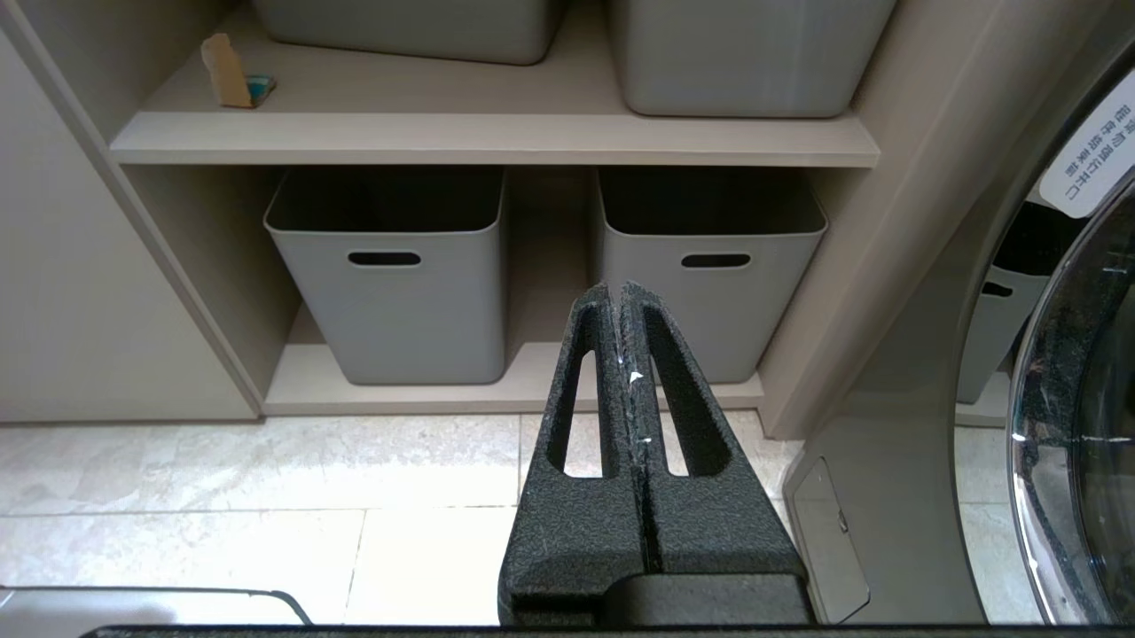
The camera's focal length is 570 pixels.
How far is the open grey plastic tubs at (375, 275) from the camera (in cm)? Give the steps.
Actual span ≈ 23.8 cm
Endpoints: (292, 275), (503, 275)
Apparent span = 503 - 292 = 211 px
Distance from the camera = focal length × actual span / apparent span = 570 × 23.8 / 211 = 64.3 cm
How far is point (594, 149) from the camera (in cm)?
52.6
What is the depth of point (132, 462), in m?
0.766
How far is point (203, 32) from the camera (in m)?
0.633
